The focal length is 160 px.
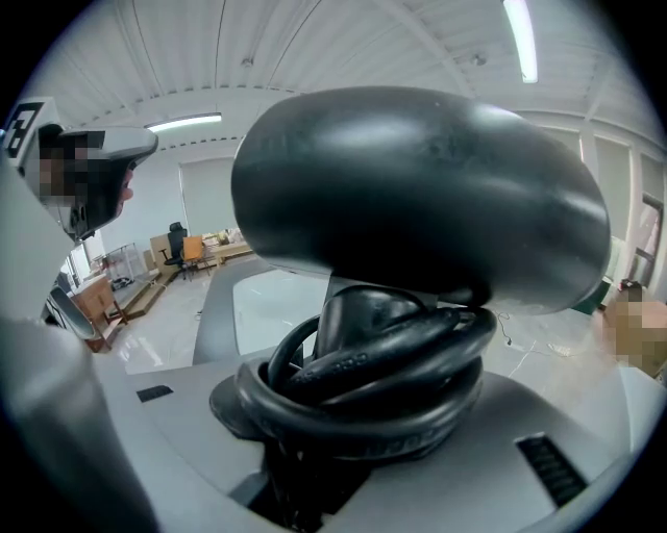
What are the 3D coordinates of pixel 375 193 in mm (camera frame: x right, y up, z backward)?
(17, 32, -62)

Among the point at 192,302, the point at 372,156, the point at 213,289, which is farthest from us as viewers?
the point at 192,302

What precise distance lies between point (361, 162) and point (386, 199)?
0.065 feet

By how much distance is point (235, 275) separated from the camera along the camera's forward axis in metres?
0.59

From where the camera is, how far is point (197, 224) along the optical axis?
2954 mm

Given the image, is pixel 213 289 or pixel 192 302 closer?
pixel 213 289

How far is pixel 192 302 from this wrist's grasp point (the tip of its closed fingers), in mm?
2519

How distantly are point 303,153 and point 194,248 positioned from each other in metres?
3.57

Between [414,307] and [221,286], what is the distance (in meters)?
0.61

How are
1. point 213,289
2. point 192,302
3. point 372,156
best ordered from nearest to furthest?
point 372,156, point 213,289, point 192,302

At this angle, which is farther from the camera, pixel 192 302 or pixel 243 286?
pixel 192 302

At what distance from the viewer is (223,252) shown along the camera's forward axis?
2.60 m

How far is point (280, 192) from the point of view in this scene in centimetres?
6.9

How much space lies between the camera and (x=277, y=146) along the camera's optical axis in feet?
0.21

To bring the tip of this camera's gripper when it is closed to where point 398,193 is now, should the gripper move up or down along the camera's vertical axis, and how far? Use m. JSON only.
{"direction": "up", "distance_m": 0.085}

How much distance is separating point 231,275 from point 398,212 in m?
0.70

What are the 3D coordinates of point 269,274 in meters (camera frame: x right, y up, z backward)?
(-0.266, -0.025, -0.608)

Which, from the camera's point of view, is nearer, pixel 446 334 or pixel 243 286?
pixel 446 334

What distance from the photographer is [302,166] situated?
0.07 metres

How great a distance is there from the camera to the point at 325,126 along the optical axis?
0.06m

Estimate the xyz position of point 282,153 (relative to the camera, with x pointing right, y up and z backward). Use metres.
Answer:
(-0.025, 0.056, -0.064)

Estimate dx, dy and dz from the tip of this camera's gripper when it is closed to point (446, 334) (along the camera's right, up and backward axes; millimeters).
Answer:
(65, 18, 38)

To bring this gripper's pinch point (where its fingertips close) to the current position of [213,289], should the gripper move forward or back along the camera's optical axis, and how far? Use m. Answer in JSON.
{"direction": "forward", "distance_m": 0.356}

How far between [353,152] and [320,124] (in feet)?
0.08

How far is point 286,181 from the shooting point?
6.7 centimetres

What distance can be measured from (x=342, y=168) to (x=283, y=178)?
28 millimetres

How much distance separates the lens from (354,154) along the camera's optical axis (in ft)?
0.20
